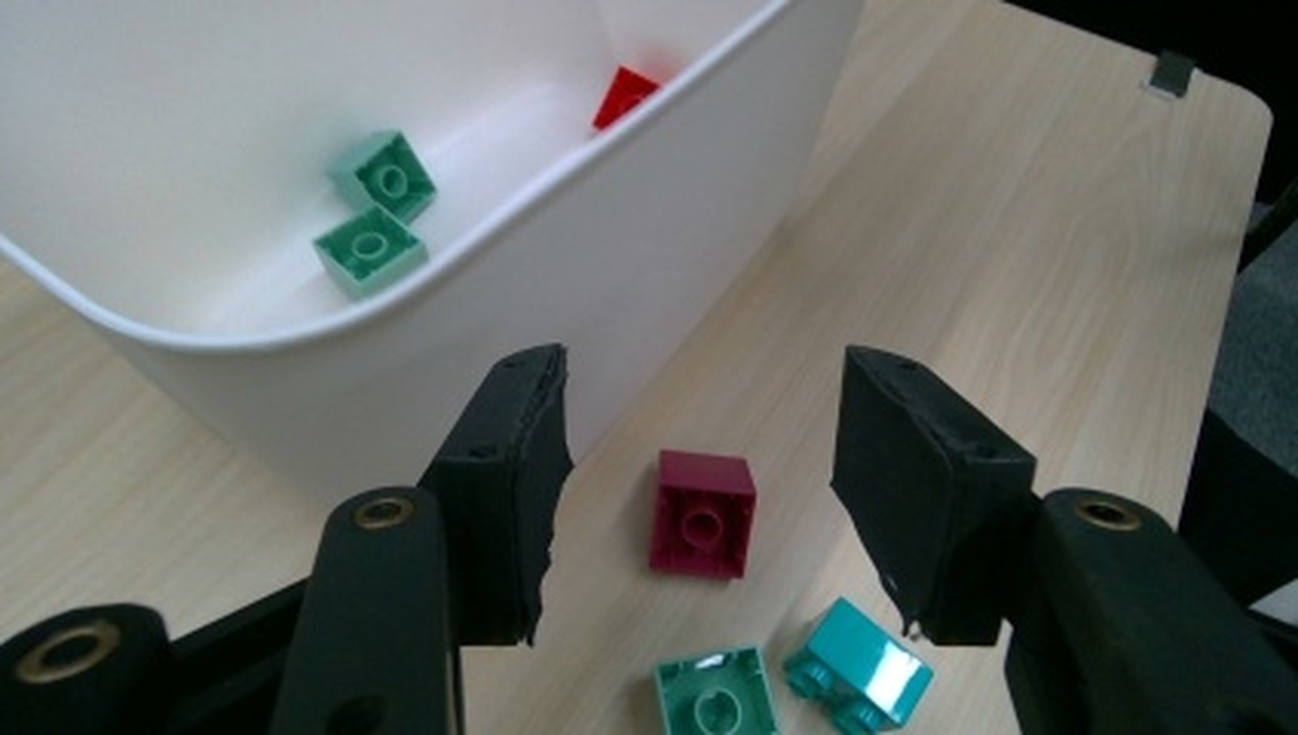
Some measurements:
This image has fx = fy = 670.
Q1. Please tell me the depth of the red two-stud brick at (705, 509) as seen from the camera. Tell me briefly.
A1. Measured from the camera, the red two-stud brick at (705, 509) is 21.4 cm away.

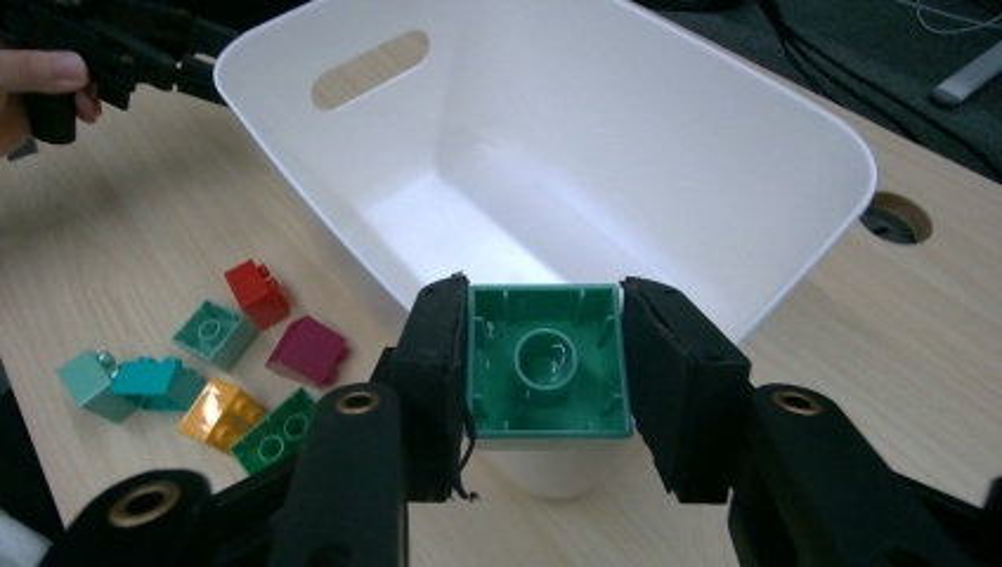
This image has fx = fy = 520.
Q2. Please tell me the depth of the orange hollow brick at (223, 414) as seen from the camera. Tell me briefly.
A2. Measured from the camera, the orange hollow brick at (223, 414) is 26.9 cm away.

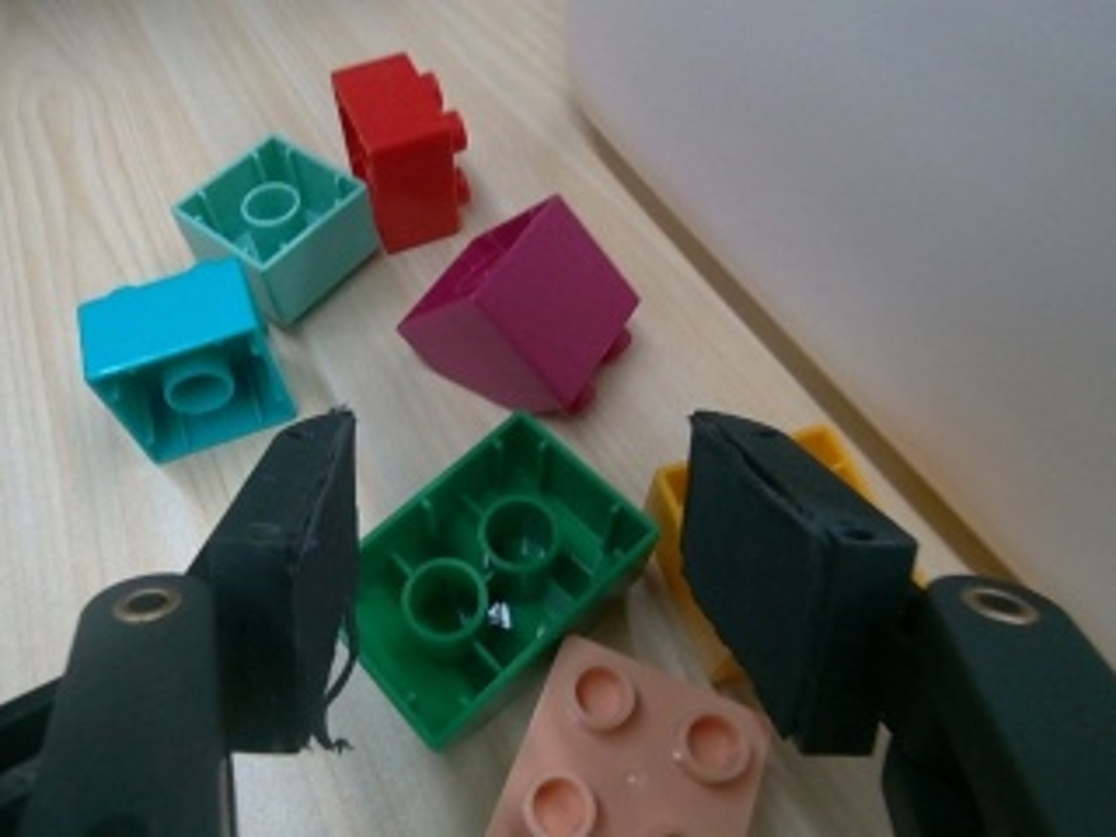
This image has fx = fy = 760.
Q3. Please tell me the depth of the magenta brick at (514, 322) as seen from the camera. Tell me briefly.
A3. Measured from the camera, the magenta brick at (514, 322) is 13.9 cm away.

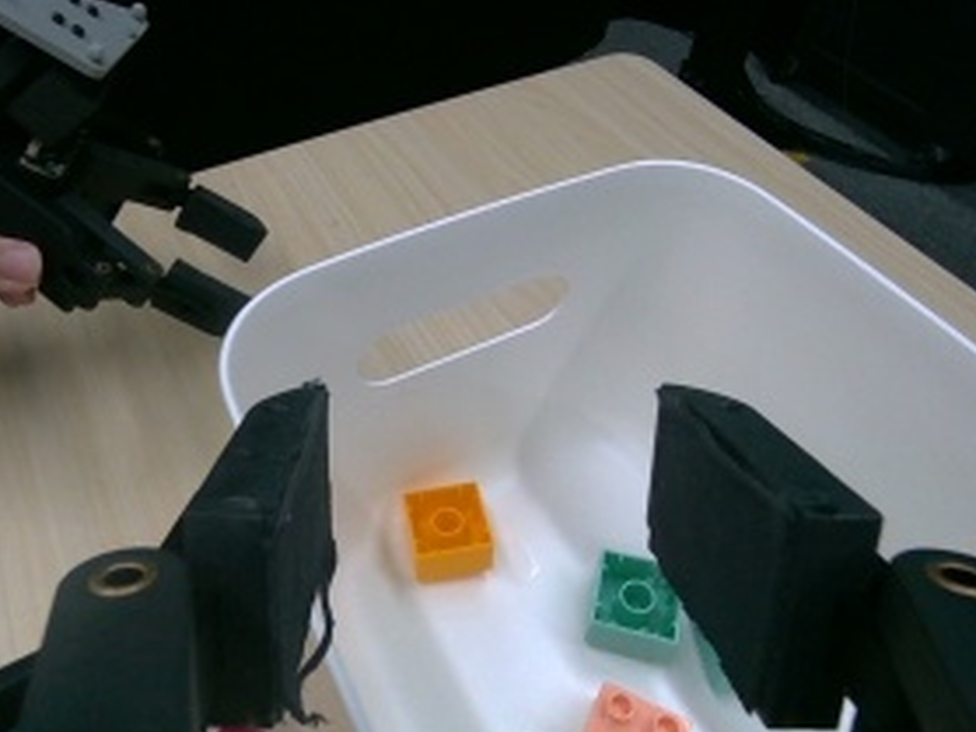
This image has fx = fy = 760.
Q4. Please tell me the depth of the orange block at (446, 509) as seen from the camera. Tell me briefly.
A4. Measured from the camera, the orange block at (446, 509) is 30.5 cm away.

